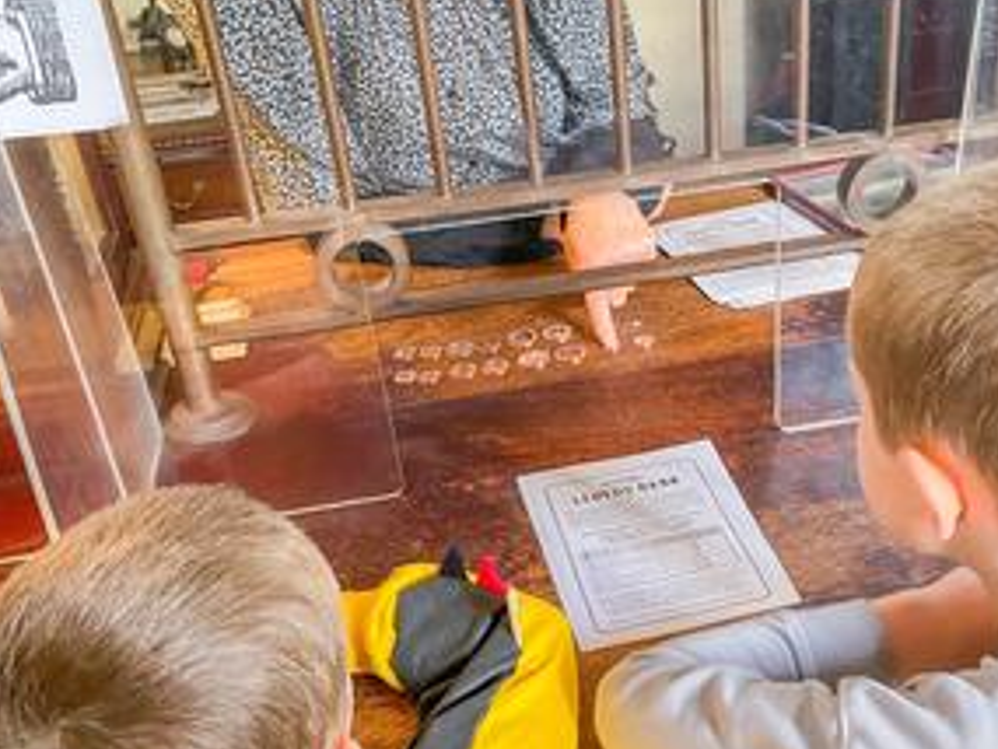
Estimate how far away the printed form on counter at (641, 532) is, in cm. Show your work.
Edge pixels: (546, 567), (755, 517)
True size ≈ 14.6 cm
Size in the image = √((755 − 546)² + (567 − 517)²) = 215 px
Focal length ≈ 1240 px
Depth = focal length × true size ÷ size in the image = 1240 × 14.6 ÷ 215 = 84.2 cm
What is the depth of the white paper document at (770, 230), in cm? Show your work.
Edge pixels: (657, 226), (858, 260)
True size ≈ 18.9 cm
Size in the image = √((858 − 657)² + (260 − 226)²) = 204 px
Depth = focal length × true size ÷ size in the image = 1240 × 18.9 ÷ 204 = 114.9 cm
